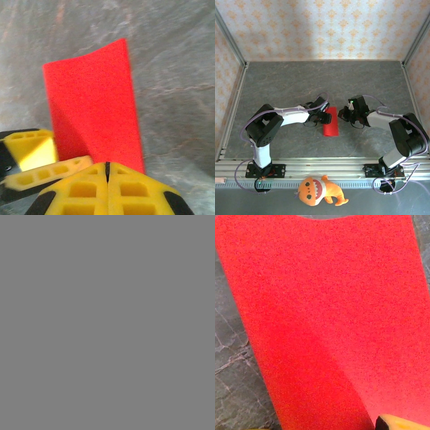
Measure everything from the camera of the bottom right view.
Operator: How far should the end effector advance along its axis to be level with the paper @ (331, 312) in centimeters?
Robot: approx. 2 cm
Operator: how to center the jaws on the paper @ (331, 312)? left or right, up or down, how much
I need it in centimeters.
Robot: 0 cm to the right, then 4 cm up
